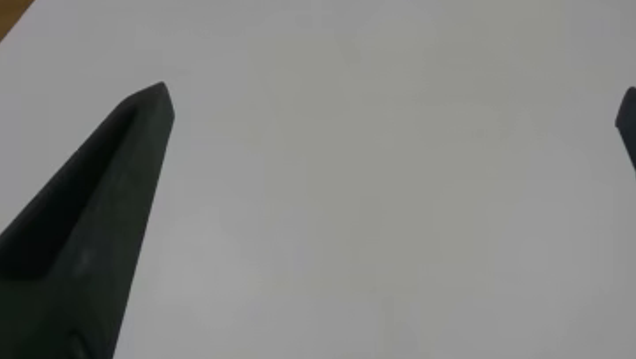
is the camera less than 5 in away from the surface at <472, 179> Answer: no
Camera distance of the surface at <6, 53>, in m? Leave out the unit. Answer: 0.392
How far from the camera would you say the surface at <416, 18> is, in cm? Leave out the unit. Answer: 39.9
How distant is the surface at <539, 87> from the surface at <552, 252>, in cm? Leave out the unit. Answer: 12.3
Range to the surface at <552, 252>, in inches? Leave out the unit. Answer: 10.3
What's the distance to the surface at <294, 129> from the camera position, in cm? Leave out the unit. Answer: 32.6
